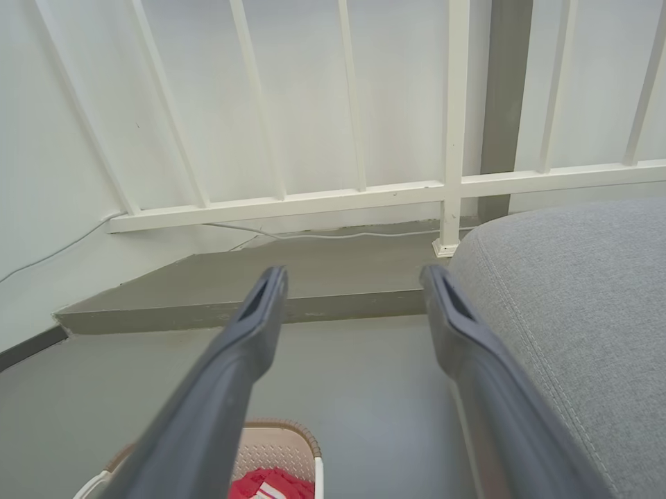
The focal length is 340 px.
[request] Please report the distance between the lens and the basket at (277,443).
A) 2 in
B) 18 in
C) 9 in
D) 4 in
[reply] B
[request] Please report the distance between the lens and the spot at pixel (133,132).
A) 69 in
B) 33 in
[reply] B
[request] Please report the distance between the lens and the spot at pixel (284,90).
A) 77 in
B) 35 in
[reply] B
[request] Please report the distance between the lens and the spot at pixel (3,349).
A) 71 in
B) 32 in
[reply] B
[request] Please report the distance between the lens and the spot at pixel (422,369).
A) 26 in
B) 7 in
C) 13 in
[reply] A
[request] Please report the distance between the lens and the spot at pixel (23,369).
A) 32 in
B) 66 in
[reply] A
